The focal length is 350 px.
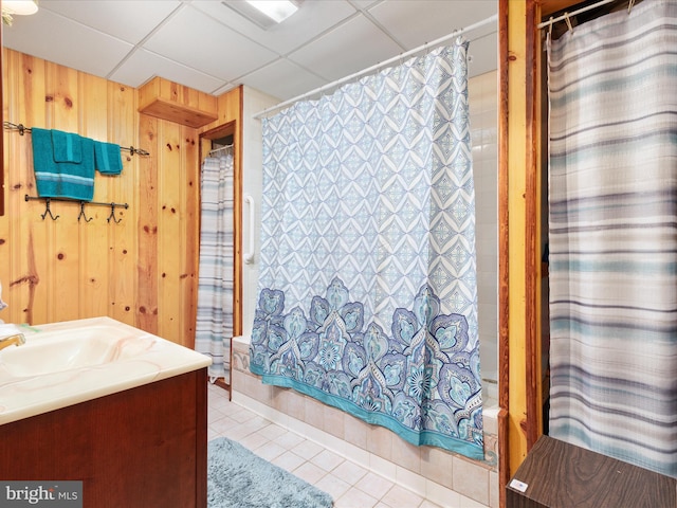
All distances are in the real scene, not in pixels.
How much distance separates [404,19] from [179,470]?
214cm

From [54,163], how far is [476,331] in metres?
2.60

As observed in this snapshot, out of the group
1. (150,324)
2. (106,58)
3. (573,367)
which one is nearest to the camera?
(573,367)

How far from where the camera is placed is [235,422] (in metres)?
2.36

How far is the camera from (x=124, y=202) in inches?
99.1

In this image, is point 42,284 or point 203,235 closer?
point 42,284

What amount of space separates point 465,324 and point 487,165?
4.00 ft

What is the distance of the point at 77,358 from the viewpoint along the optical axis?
4.62 ft

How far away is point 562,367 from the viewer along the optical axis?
1.36m

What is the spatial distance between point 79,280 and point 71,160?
2.56 feet

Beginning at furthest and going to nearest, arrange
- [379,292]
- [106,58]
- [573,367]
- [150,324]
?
[150,324]
[106,58]
[379,292]
[573,367]

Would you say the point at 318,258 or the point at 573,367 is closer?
the point at 573,367

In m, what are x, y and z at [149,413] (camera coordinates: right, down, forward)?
(-0.55, 0.47, 1.02)

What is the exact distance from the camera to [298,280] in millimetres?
2139

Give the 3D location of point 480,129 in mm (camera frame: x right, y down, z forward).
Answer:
(927, -810, 2281)

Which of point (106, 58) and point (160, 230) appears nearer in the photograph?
point (106, 58)

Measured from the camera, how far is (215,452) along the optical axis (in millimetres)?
1984

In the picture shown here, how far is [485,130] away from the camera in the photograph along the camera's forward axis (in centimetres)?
227

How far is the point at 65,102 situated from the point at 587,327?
310 cm

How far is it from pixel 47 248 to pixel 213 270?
3.49 feet

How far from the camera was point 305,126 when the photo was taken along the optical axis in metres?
2.14

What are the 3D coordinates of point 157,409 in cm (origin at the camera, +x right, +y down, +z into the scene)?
(-54, 46, 104)

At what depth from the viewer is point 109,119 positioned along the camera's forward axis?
96.2 inches
